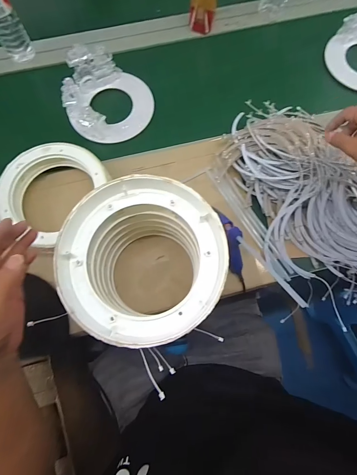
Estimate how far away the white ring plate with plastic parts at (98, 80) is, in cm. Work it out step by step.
Opposite edges: (103, 46), (103, 143)
Real size ≈ 21.4 cm
Size in the image = 143 - 46 = 97 px
Focal length ≈ 270 px
Distance from the camera = focal length * real size / size in the image = 270 * 21.4 / 97 = 59.6 cm
